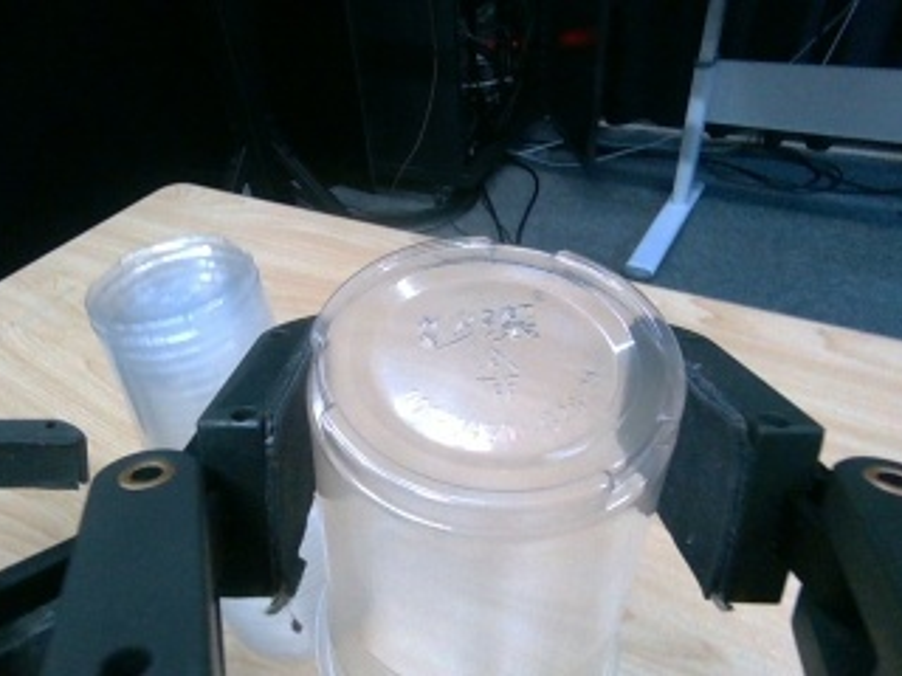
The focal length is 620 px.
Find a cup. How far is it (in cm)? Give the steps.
Location: (497, 387)
Opposite edges: (317, 457), (669, 457)
Size in pixels = 669 − 317 = 352 px
True size ≈ 4.4 cm
Distance = focal length × true size ÷ size in pixels = 620 × 4.4 ÷ 352 = 7.8 cm
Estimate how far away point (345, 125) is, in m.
1.608
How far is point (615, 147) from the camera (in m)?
1.928
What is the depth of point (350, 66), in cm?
149.5
